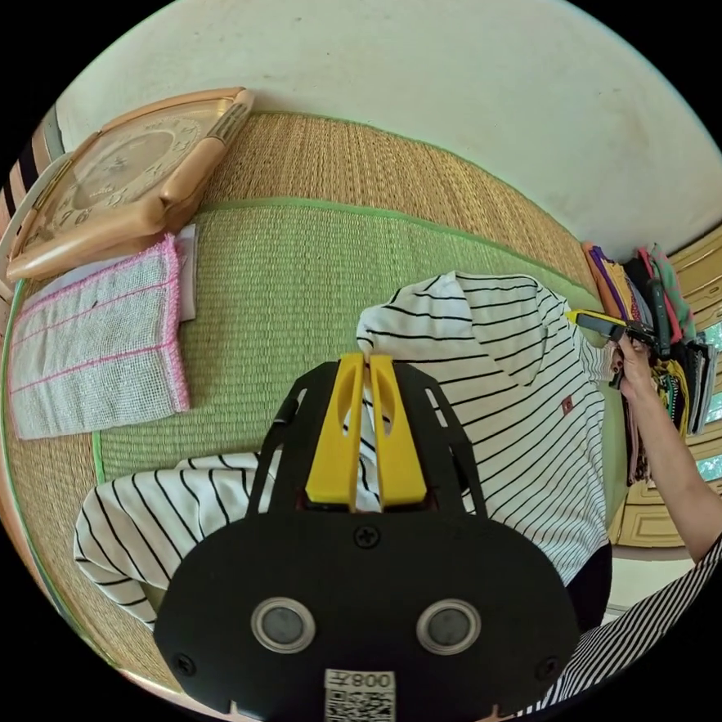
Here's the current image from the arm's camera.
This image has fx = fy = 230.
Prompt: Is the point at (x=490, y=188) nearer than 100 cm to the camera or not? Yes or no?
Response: yes

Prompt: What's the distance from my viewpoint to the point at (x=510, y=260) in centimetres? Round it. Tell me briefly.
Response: 39 cm.

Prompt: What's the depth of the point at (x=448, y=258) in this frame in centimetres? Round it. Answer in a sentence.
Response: The camera is 33 cm from the point at (x=448, y=258).

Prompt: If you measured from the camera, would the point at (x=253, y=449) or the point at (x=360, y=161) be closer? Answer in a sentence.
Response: Pretty sure it's the point at (x=253, y=449).

